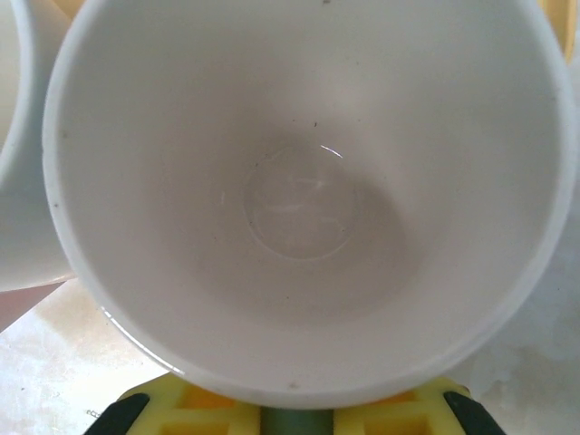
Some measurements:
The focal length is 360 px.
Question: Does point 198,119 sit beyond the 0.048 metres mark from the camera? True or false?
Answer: True

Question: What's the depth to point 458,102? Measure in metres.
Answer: 0.076 metres

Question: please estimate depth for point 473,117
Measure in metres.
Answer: 0.073 metres

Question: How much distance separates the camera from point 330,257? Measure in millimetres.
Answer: 145 millimetres

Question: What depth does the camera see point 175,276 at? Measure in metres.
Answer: 0.072 metres

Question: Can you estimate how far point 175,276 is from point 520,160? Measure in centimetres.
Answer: 6.8 centimetres

